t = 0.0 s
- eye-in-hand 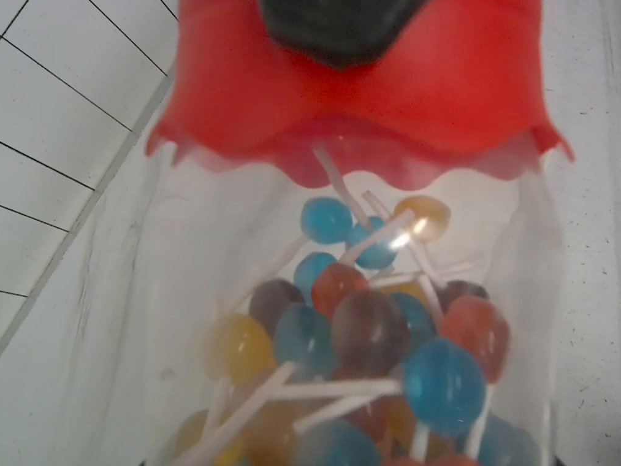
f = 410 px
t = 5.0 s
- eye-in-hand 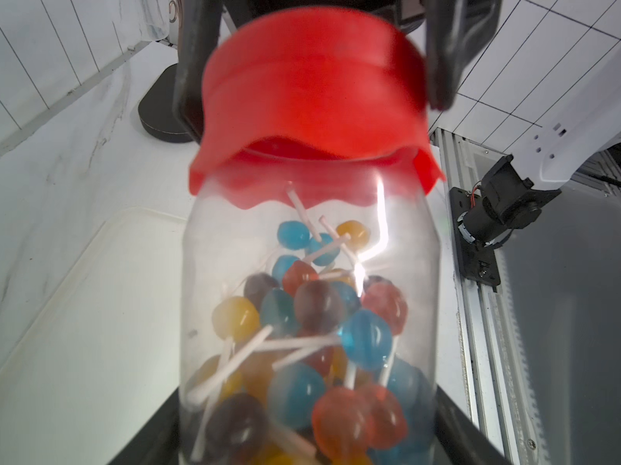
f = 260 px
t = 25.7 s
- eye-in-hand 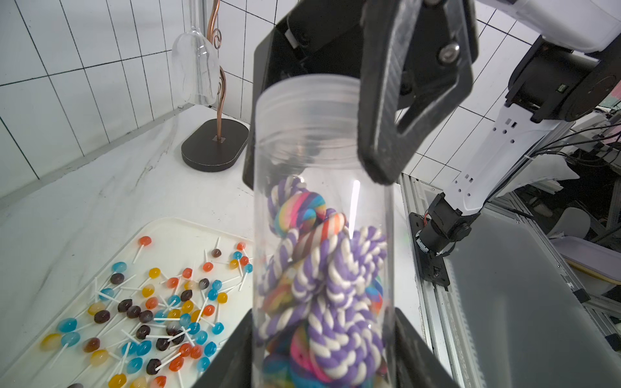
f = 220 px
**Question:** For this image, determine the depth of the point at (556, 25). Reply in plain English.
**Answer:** The depth is 21.6 cm.

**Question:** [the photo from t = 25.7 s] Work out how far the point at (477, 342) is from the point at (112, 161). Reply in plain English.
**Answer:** My estimate is 78.1 cm.

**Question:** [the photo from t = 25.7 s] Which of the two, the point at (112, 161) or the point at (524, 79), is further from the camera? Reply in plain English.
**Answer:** The farther one is the point at (112, 161).

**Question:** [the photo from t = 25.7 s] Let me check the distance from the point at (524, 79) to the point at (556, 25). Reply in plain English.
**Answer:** They're about 11.6 cm apart.

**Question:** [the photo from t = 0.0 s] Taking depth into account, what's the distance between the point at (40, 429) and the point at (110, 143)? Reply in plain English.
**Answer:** Straight line: 27.6 cm.

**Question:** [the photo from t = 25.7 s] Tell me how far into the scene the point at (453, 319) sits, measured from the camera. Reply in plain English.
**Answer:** Depth: 43.2 cm.

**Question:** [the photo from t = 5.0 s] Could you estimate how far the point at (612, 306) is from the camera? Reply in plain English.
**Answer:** I'd estimate 49.9 cm.

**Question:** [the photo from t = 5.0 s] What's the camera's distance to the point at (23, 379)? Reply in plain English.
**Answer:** That's 23.9 cm.

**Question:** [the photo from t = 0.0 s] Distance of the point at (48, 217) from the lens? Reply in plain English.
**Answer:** I'd estimate 46.9 cm.

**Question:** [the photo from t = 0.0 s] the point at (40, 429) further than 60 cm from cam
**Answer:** no

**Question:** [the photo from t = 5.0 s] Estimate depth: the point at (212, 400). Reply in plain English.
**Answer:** Estimated at 6.1 cm.

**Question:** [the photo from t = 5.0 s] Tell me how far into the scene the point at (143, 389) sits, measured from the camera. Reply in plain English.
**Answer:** Approximately 25.8 cm.

